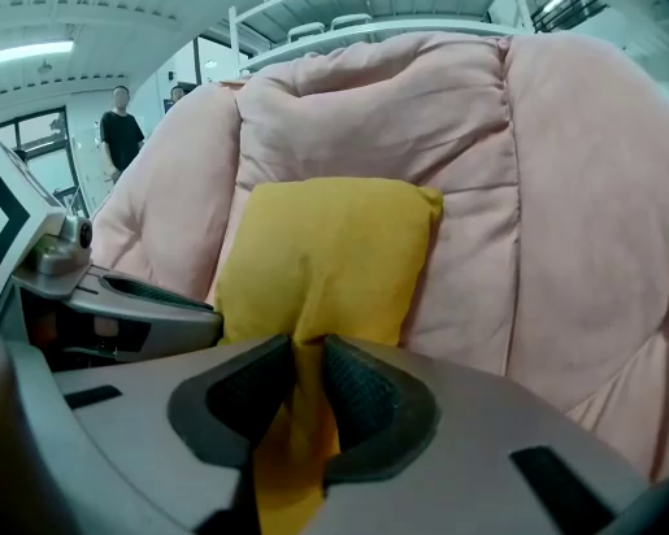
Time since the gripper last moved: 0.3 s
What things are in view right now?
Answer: Yellow cushion, pink padded seat, gripper, person, ceiling light, window
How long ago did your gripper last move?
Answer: 0.3 s
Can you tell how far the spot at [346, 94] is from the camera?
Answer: Estimated at 6.2 inches.
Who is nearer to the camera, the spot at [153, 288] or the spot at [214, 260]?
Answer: The closer one is the spot at [153, 288].
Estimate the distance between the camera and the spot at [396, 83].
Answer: Looks like 5.5 inches.
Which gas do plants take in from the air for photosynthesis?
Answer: Carbon dioxide
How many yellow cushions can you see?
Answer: Just one
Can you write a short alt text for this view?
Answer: A robot gripper pinches a yellow cushion in front of a padded pink seat.
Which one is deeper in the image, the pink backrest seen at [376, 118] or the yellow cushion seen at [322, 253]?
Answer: Farther: the pink backrest
